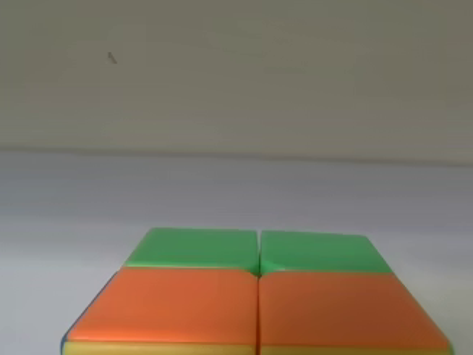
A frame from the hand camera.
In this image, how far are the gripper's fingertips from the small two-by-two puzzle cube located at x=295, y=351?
approx. 0.036 m
